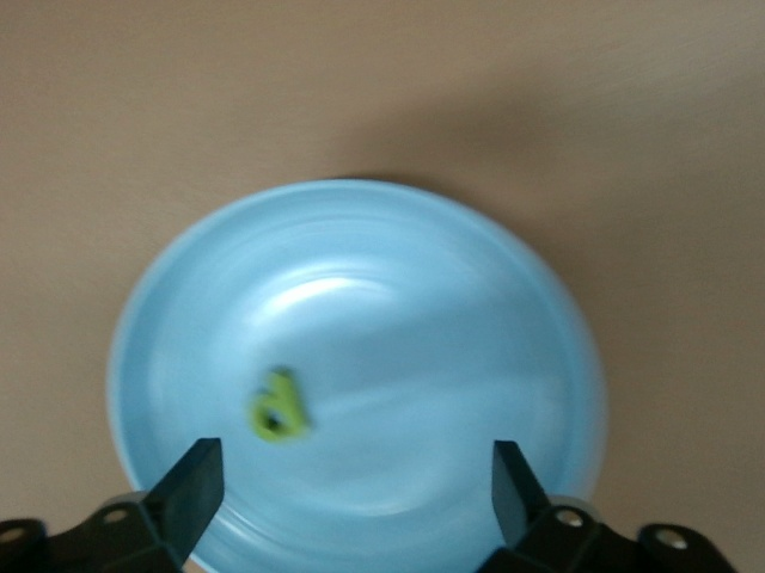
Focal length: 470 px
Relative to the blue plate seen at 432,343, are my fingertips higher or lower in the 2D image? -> lower
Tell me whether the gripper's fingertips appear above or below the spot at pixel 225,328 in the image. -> below
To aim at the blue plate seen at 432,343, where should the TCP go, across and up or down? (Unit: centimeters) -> 3.0 cm right / 3.6 cm up
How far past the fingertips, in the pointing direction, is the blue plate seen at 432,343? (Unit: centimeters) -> approx. 4.3 cm
